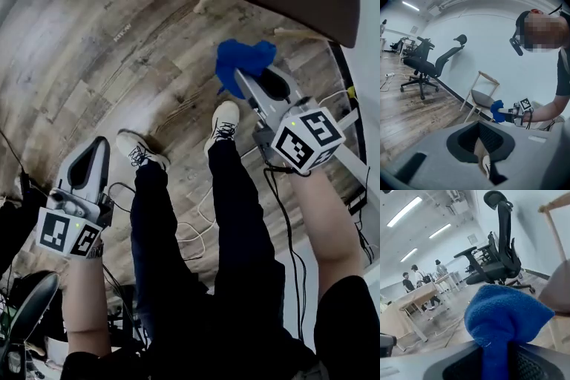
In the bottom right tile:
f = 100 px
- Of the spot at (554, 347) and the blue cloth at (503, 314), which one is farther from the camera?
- The spot at (554, 347).
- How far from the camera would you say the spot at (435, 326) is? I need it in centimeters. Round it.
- 197 cm.
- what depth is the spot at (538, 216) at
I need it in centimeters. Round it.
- 69 cm.
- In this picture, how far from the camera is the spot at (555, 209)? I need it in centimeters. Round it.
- 47 cm.
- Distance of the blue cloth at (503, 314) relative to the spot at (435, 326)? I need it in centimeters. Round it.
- 220 cm.
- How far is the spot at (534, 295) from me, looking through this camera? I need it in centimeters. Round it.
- 102 cm.
